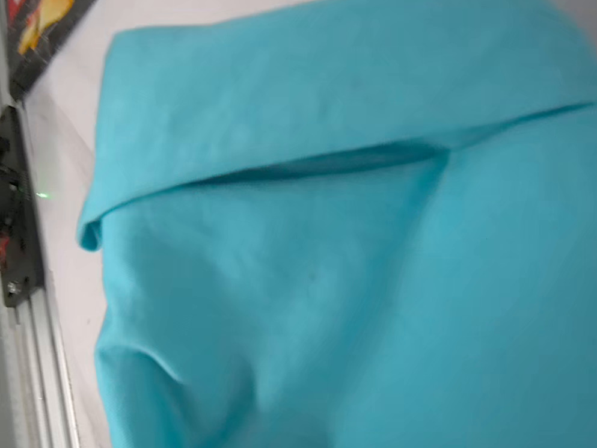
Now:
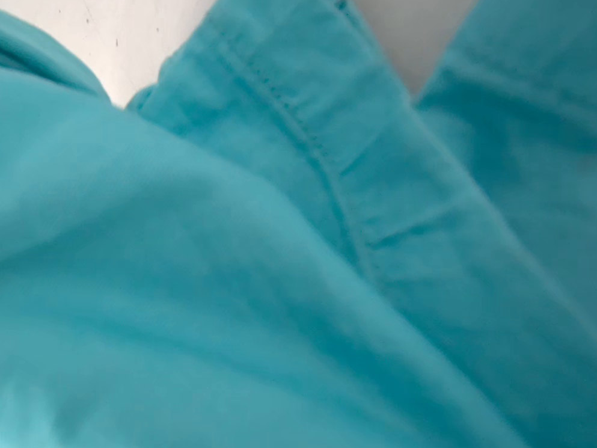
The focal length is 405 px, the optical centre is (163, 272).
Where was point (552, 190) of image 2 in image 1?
out of view
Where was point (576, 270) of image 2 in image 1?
out of view
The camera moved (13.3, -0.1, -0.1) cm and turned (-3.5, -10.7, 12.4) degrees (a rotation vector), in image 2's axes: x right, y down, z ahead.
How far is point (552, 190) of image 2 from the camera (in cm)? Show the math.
Same point in image 1: out of view, so can't triangulate
Estimated depth ≈ 6.4 cm
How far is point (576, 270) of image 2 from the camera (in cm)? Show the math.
Same point in image 1: out of view, so can't triangulate
Estimated depth ≈ 6.2 cm
